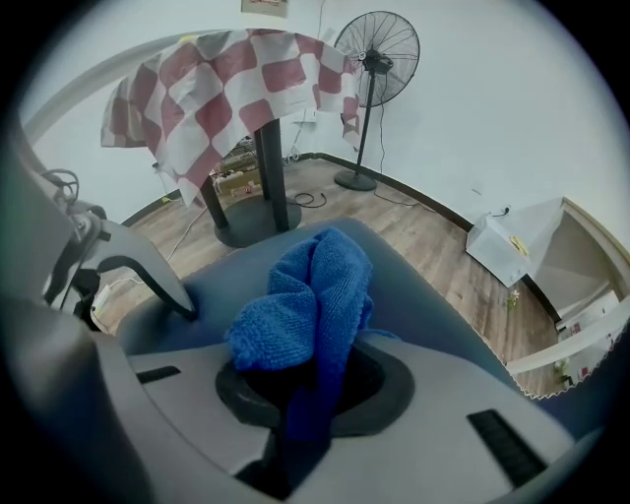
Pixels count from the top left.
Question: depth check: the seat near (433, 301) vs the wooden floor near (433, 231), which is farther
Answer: It's the wooden floor.

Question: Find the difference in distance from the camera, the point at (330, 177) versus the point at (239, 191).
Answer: The point at (330, 177) sits 29.3 cm further back.

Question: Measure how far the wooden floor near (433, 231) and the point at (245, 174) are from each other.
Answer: Approximately 161.7 cm.

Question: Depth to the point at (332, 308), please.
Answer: That's 8.7 cm.

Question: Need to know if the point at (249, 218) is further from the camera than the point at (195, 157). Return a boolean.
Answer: true

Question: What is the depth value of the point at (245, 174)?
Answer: About 117.0 cm from the camera.

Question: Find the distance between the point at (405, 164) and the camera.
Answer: I'd say 117.8 cm.

